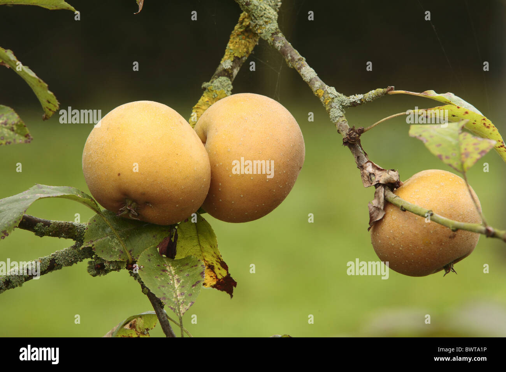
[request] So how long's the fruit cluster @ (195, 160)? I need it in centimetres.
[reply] It's 11.7 cm long.
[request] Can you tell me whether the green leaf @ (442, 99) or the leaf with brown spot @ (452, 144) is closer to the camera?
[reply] Going with the leaf with brown spot.
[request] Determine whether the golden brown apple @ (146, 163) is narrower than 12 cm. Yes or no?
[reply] Yes.
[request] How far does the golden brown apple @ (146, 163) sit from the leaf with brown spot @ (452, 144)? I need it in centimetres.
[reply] Looks like 14.7 cm.
